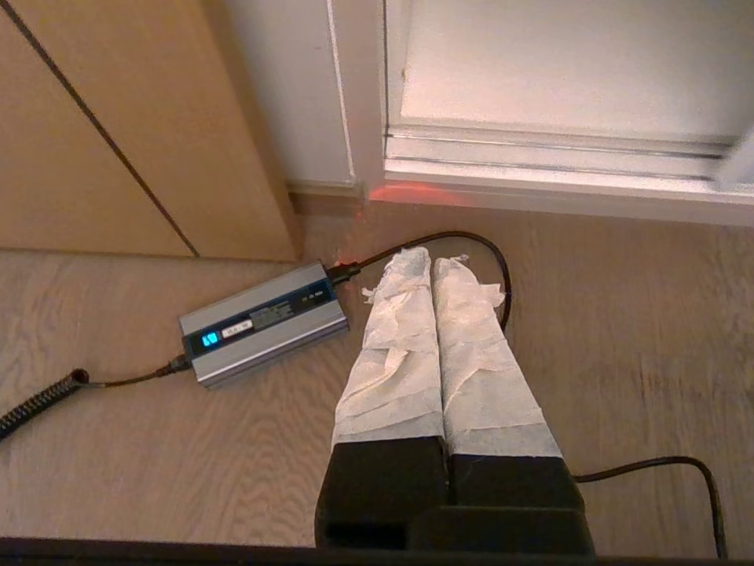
Query: Next: overall length of the grey charger box.
Result: 22.6 centimeters
Query: Tell me how far into the scene the grey charger box sits, measured from the camera.
Result: 74.3 centimeters
Query: The grey charger box — how wide is it in reality?
Result: 11.1 centimeters
